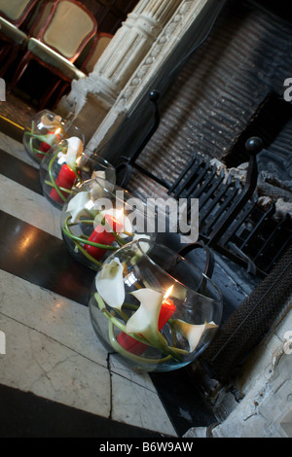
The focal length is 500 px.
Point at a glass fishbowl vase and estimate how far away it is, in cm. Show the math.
Position in the image: (154, 307)
Opposite edges: (102, 264), (203, 349)
Size in the image = √((203 - 102)² + (349 - 264)²) = 132 px
Real size ≈ 24.5 cm
Depth = focal length × real size / size in the image = 500 × 24.5 / 132 = 92.8 cm
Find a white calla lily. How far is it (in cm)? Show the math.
Position in the image: (111, 283)
Opposite edges: (110, 262), (113, 307)
Size in the image = √((113 - 110)² + (307 - 262)²) = 45 px
Real size ≈ 8.7 cm
Depth = focal length × real size / size in the image = 500 × 8.7 / 45 = 96.7 cm
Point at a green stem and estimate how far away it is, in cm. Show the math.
Position in the image: (139, 337)
Opposite edges: (94, 298), (180, 359)
Size in the image = √((180 - 94)² + (359 - 298)²) = 105 px
Real size ≈ 19.1 cm
Depth = focal length × real size / size in the image = 500 × 19.1 / 105 = 91.0 cm
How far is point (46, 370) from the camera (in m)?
0.832
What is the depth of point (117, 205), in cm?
117.8
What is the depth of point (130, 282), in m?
0.929
